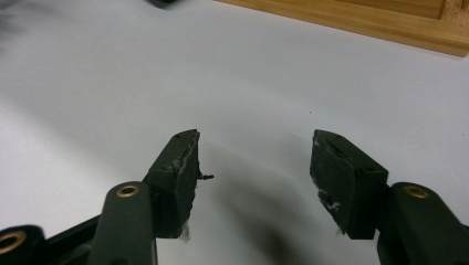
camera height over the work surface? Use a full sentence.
The camera is 12cm above the work surface.

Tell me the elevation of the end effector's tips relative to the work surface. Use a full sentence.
To bring its tips level with the work surface, the hand must descend 2cm.

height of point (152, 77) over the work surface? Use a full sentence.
Measured up from the work surface, point (152, 77) is at 0cm.

